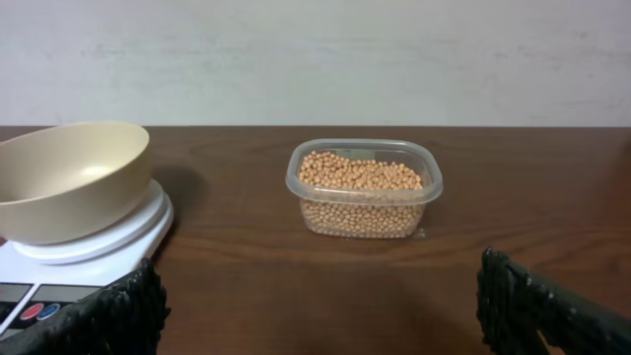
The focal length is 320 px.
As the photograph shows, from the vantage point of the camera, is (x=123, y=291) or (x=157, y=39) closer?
(x=123, y=291)

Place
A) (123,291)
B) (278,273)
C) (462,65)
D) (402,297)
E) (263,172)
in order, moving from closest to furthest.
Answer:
(123,291)
(402,297)
(278,273)
(263,172)
(462,65)

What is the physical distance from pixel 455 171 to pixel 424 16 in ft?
0.817

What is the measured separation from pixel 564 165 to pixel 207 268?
0.517 meters

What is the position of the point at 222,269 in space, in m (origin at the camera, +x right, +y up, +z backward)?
(-0.089, -0.093, -0.317)

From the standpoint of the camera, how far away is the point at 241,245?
0.345 meters

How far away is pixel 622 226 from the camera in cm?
35.7

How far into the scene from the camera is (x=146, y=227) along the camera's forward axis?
329 millimetres

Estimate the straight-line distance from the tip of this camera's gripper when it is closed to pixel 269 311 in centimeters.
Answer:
20.1

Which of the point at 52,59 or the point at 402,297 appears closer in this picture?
the point at 402,297

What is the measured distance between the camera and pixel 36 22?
1.765 ft

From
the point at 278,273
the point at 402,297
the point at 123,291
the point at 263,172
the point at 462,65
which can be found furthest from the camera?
the point at 462,65

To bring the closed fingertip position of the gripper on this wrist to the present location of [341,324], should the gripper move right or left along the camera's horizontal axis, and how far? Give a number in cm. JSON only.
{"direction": "right", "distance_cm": 2.4}

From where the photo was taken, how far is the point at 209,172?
0.479m

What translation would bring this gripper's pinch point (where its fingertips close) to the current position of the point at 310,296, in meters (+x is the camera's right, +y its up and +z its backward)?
(-0.002, -0.073, -0.193)

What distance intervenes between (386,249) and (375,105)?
32.3 centimetres

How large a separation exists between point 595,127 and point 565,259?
412 millimetres

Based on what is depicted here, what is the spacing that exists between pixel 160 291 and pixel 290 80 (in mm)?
511

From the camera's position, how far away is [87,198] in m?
0.271

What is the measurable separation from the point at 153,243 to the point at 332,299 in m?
0.190

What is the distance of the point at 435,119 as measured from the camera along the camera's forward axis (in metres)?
0.590

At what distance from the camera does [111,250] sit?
0.307m

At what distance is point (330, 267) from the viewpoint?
1.038 feet

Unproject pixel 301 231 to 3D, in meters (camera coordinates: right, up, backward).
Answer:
(-0.013, -0.062, -0.363)

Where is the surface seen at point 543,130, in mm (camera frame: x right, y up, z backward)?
(422, 83, -579)

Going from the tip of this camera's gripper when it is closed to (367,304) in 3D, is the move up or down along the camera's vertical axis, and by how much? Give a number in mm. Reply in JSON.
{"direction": "down", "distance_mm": 77}

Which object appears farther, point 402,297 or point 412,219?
point 412,219
